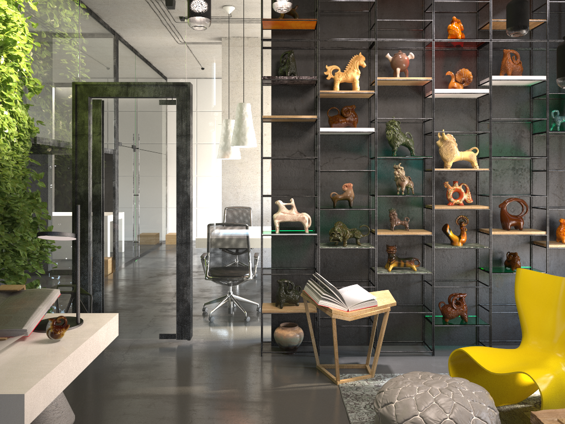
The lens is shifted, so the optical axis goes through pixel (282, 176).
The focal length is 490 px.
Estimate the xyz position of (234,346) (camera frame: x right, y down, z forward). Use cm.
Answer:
(-44, 156, 448)

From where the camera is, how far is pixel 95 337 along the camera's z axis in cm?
232

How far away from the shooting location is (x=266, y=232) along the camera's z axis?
4317mm

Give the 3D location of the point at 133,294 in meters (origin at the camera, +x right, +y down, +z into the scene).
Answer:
(-1.39, 1.10, 4.56)

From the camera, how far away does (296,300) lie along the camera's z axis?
4.33 metres

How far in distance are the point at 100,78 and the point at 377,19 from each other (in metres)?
2.56

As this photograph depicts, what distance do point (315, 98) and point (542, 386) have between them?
282 cm

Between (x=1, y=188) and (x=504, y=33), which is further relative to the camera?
(x=504, y=33)

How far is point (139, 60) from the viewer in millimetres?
4535

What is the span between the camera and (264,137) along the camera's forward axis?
455 cm

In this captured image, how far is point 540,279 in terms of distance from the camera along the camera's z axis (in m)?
3.42

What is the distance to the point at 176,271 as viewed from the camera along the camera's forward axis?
14.9ft

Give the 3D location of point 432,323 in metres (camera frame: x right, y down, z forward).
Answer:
(1.30, 1.28, 4.23)

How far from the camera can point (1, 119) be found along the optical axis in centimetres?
403

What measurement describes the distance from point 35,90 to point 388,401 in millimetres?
3971

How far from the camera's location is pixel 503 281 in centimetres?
451

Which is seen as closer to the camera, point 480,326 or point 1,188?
point 1,188

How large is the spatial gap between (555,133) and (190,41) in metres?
3.44

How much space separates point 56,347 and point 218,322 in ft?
8.31

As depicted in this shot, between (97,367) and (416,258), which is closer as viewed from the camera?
(97,367)

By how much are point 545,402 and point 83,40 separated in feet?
14.9
